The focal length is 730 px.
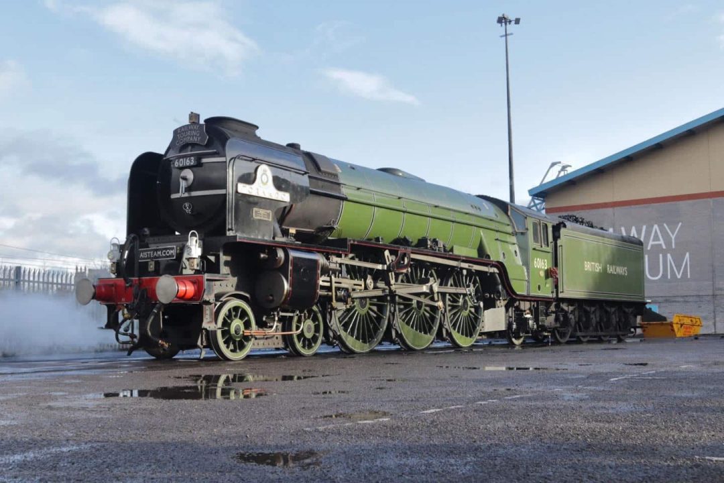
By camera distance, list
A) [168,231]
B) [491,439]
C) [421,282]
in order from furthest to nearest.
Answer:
1. [421,282]
2. [168,231]
3. [491,439]

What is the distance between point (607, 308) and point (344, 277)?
1318 centimetres

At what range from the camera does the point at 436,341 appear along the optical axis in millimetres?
20797

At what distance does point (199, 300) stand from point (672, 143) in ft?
92.7

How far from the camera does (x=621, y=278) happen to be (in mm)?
23703

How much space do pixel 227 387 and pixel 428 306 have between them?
8557 millimetres

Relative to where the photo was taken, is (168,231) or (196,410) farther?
(168,231)

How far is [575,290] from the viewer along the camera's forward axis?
2069 cm

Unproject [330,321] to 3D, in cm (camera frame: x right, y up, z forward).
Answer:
(-54, -140, 1267)

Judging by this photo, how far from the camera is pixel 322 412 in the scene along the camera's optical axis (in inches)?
211

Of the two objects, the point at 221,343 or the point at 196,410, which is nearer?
the point at 196,410

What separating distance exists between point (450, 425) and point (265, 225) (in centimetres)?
712

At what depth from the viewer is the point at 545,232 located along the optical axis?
19859mm

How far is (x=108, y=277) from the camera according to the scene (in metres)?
12.1

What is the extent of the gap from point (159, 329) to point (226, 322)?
1.01m

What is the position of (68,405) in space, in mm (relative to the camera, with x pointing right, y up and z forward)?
(-2335, -1305, 5773)

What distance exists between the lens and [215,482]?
3.22m

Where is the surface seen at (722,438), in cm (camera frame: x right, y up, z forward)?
(211, -115, 423)

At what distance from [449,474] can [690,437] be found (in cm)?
177

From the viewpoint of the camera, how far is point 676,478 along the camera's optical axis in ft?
10.7

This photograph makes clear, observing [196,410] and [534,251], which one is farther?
[534,251]

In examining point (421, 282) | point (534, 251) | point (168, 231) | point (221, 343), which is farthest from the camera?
point (534, 251)

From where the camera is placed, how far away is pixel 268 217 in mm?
11445
